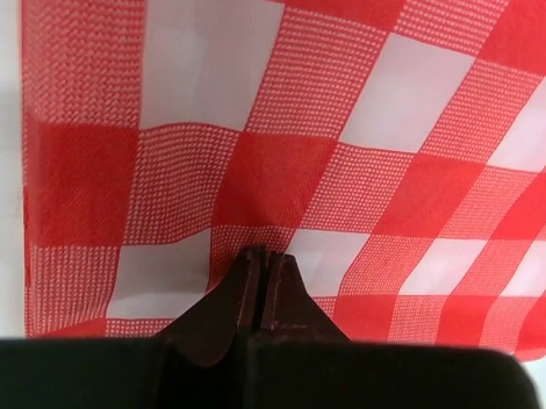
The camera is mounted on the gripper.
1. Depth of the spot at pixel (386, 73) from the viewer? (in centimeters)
around 11.8 cm
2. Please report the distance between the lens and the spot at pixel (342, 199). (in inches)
around 5.5 in
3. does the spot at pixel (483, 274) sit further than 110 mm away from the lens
yes
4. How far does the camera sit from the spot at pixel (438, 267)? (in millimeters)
around 178 mm
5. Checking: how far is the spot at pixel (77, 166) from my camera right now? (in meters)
around 0.104 m
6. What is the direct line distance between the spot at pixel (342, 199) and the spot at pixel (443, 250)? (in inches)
around 2.3 in
